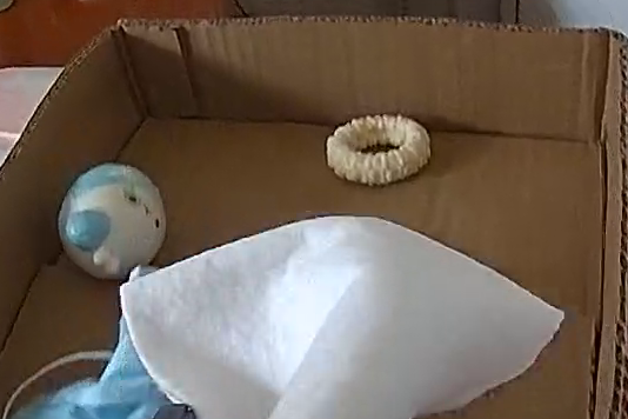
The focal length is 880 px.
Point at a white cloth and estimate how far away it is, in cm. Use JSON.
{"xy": [305, 341], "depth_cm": 14.3}
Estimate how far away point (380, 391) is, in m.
0.135
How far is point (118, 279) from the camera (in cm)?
37.6
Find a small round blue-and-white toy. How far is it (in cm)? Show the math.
Location: (115, 208)
Opposite edges: (111, 164), (111, 279)
Size in pixels = 279 − 164 = 115 px
Real size ≈ 4.9 cm
Distance from the camera = focal length × real size / size in pixels = 880 × 4.9 / 115 = 37.5 cm
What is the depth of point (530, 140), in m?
0.416
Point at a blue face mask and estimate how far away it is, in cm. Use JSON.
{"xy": [102, 416], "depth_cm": 27.0}
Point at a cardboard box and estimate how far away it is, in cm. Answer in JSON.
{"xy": [227, 113], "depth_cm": 45.7}
